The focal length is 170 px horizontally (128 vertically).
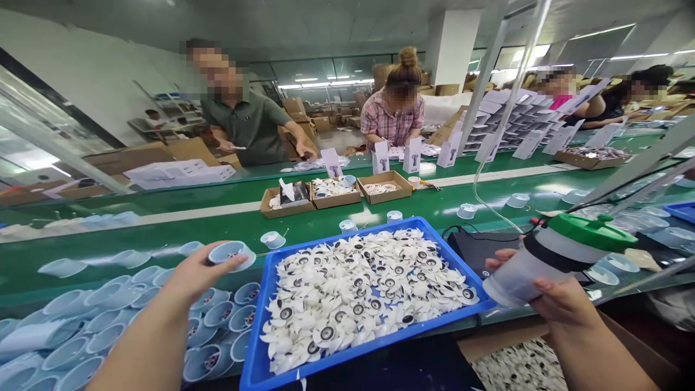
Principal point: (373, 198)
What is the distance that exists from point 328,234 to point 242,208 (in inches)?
13.25

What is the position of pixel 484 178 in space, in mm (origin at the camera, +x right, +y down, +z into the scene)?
(557, -133, 860)

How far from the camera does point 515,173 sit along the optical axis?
0.901 metres

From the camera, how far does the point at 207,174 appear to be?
41.84 inches

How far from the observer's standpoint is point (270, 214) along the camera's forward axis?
69.3 centimetres

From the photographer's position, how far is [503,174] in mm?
891

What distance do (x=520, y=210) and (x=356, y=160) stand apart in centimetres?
98.2

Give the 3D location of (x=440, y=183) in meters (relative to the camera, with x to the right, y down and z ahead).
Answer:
(0.317, -0.093, 0.811)

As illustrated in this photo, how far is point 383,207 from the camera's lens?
0.782 meters

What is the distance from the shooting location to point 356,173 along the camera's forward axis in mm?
1180

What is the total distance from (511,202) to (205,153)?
8.898ft

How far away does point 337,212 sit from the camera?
0.725 m

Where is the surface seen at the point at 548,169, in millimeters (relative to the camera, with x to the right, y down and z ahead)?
(938, -206, 919)

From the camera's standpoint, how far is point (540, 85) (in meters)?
1.285

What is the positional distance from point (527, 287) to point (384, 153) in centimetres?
79.0

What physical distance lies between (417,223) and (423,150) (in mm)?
916

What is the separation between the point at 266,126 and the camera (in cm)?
110.0
